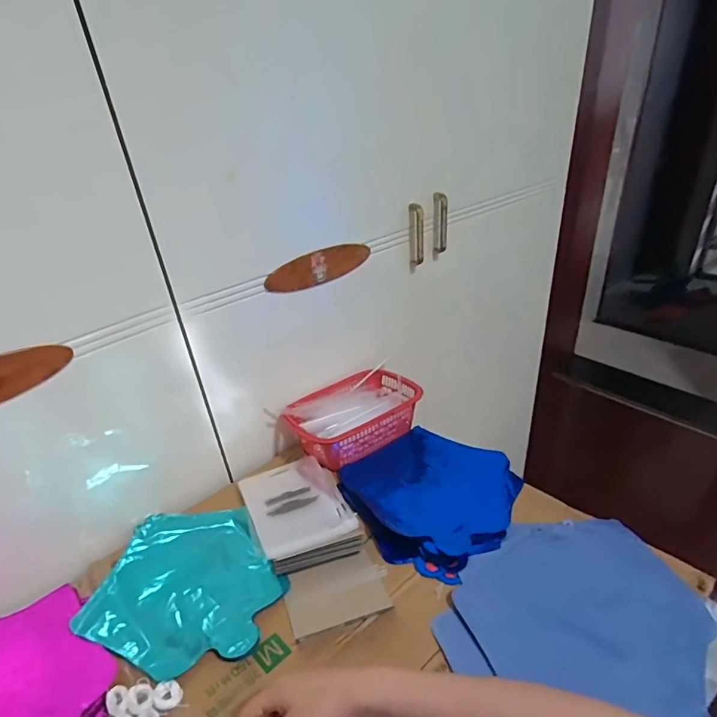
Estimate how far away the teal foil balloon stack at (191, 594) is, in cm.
58.4
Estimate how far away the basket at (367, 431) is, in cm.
78.3
